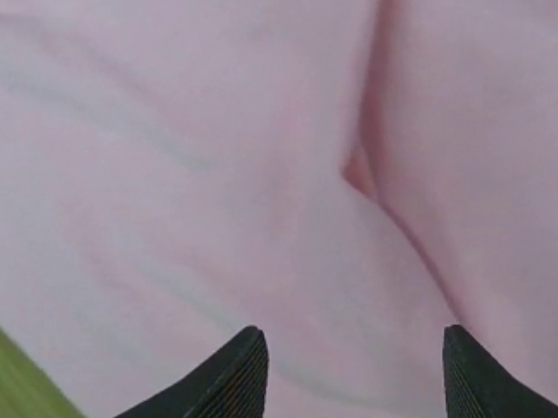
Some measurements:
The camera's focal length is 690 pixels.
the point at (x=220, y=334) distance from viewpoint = 270 mm
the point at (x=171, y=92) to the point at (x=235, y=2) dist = 41 mm
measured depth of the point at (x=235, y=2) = 256 mm
